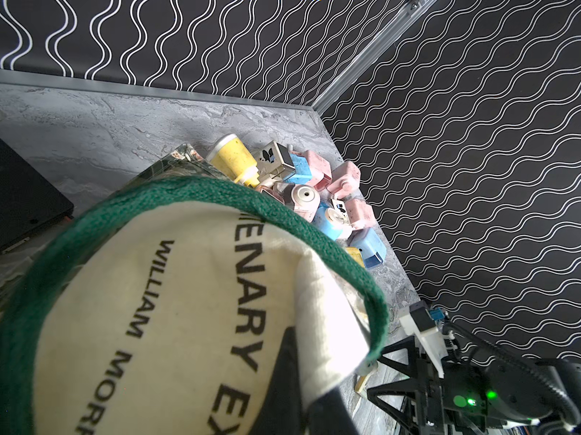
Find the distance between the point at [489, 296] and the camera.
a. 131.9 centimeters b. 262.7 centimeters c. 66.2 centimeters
c.

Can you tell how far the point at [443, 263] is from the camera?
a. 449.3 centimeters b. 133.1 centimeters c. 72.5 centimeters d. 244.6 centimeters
c.

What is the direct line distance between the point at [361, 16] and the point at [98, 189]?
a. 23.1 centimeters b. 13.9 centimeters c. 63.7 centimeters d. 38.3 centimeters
c.

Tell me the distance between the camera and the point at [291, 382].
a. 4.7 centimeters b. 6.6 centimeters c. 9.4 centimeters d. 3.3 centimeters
b.

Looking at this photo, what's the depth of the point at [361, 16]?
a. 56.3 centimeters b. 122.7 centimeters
a.

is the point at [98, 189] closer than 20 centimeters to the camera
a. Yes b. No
b.

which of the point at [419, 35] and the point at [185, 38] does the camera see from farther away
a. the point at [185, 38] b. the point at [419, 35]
b.

